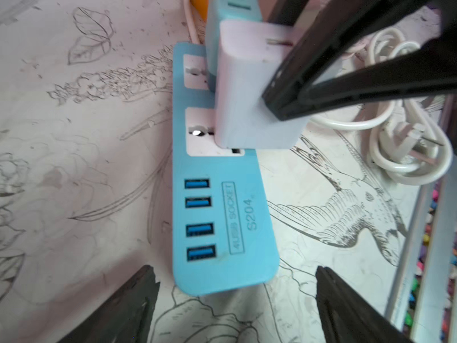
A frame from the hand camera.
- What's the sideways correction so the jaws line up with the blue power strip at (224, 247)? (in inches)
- 0.3in to the left
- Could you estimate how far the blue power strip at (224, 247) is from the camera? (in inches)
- 3.7in
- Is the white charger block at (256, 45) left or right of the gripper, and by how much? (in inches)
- 0.3in to the right
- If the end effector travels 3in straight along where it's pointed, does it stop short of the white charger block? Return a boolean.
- false
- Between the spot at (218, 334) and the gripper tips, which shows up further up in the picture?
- the gripper tips
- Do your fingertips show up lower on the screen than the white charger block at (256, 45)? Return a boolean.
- true
